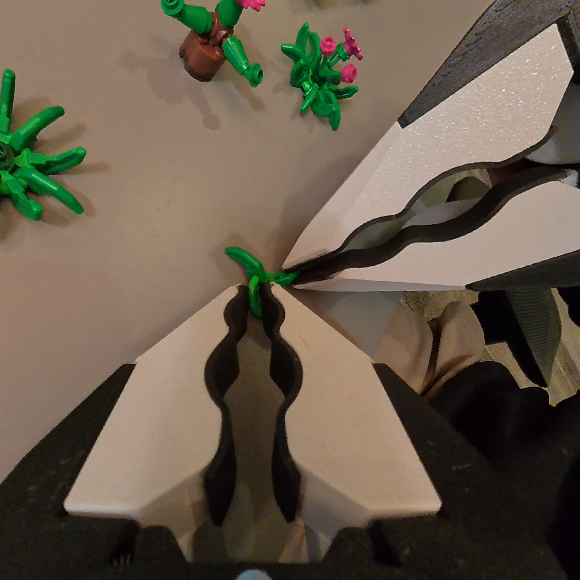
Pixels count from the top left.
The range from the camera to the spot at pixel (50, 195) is 10.9cm.
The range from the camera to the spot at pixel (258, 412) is 14.5cm.
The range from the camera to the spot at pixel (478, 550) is 5.7cm.
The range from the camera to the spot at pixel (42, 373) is 10.2cm.
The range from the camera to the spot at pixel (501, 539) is 5.9cm.
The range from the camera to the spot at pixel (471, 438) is 21.8cm.
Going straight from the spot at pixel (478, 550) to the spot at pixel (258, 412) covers 9.8cm.
